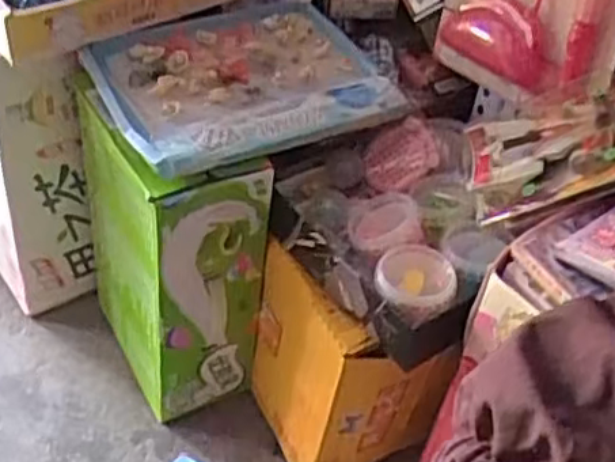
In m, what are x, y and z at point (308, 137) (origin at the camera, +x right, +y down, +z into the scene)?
(0.001, -0.085, 0.766)

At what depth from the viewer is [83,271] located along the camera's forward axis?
1007 mm

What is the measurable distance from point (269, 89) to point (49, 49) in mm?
203

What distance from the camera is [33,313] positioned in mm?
1014

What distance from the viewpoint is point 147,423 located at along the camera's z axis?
0.945 metres

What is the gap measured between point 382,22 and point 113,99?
0.329 metres

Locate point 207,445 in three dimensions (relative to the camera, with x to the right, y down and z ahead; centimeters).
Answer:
(-11.3, 24.0, 94.4)

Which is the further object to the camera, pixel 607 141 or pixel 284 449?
pixel 284 449

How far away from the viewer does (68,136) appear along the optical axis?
33.93 inches

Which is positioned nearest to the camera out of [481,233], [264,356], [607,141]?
[607,141]

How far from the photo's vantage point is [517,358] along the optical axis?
0.379 meters

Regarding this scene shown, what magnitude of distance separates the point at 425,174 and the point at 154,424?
1.360ft

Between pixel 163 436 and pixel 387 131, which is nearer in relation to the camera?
pixel 387 131

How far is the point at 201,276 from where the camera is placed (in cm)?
79.6

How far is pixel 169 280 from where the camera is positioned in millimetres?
779

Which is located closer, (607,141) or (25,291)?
(607,141)

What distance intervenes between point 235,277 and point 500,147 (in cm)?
28.0

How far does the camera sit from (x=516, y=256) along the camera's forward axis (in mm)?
665

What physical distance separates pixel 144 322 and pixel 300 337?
0.170 m

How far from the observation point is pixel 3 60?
0.768m

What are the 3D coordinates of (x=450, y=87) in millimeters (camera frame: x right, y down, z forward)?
(156, -157, 923)

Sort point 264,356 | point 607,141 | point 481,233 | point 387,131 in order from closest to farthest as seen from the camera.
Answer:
1. point 607,141
2. point 481,233
3. point 387,131
4. point 264,356

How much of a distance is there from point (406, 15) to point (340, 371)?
407 mm
